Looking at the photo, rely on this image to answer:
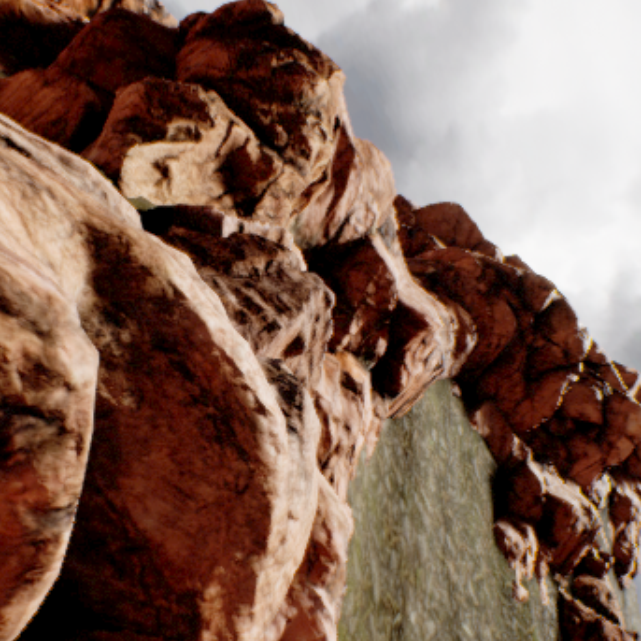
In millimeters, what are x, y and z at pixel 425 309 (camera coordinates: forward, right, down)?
(30529, 4855, -393)

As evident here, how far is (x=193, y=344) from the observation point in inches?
219

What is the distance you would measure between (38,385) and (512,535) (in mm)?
51480

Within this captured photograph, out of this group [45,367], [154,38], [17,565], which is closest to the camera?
[45,367]

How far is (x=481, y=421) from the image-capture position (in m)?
50.7

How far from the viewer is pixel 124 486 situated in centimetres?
511

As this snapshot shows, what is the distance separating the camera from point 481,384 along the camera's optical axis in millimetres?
52229

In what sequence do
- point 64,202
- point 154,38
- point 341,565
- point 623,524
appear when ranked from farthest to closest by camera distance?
point 623,524 > point 154,38 > point 341,565 > point 64,202

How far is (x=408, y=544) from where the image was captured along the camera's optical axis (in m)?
32.6

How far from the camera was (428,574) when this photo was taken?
34.0 meters

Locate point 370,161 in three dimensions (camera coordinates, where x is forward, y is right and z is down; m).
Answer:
(29.78, 2.12, -7.34)

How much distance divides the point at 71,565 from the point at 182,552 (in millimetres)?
994

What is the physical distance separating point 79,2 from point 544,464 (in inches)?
2521

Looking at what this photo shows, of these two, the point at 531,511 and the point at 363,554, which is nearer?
the point at 363,554

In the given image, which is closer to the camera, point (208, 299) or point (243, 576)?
point (243, 576)

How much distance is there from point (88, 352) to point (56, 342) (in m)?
0.22

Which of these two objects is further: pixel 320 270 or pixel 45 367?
pixel 320 270

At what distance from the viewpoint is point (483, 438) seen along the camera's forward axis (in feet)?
169

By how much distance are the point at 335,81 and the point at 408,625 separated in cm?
2560

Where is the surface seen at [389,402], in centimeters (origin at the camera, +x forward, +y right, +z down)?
(3185, 340, 441)

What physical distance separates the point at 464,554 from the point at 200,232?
114 feet

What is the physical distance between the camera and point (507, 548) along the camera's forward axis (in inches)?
1859

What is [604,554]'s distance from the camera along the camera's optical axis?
6129cm
